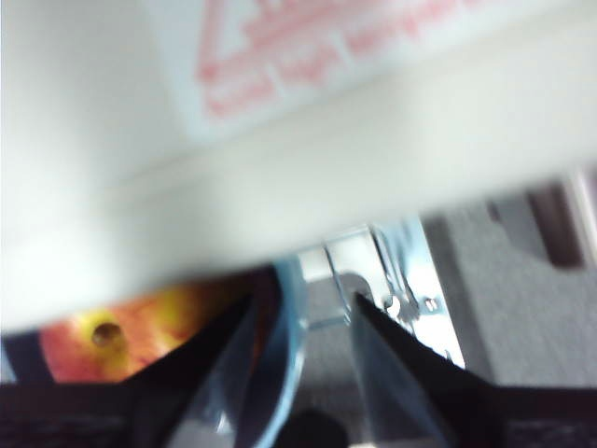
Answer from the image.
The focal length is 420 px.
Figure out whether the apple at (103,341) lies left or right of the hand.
left
